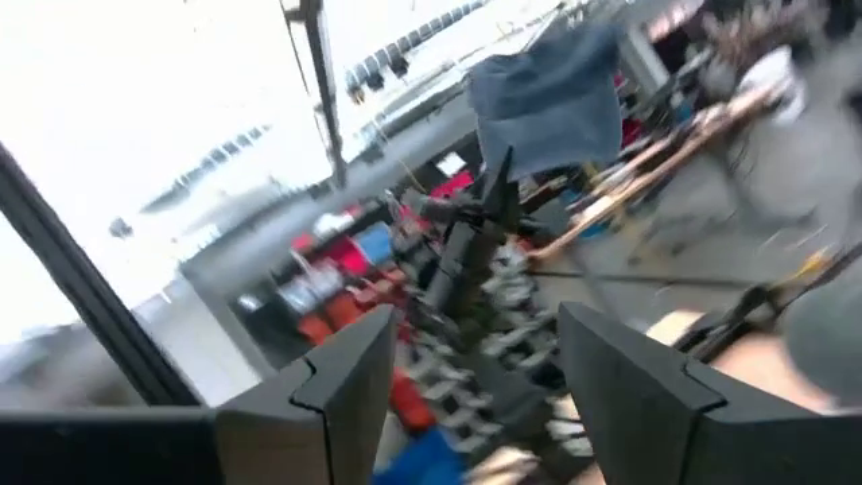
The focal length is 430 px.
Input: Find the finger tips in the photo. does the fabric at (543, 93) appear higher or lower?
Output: higher
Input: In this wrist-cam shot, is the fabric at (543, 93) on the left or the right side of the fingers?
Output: right
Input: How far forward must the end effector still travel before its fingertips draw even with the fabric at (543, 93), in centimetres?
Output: 36.0
